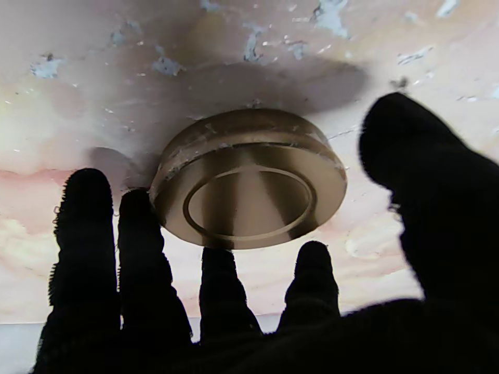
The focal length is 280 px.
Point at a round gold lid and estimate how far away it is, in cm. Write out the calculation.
Pixel: (248, 178)
Edges: (150, 200), (339, 159)
Size in pixels = √((339 - 150)² + (200 - 159)²) = 193 px
True size ≈ 7.2 cm
Distance from the camera = focal length · true size / size in pixels = 280 · 7.2 / 193 = 10.4 cm
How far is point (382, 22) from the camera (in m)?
0.087
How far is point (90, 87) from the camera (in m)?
0.098
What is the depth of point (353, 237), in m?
0.203
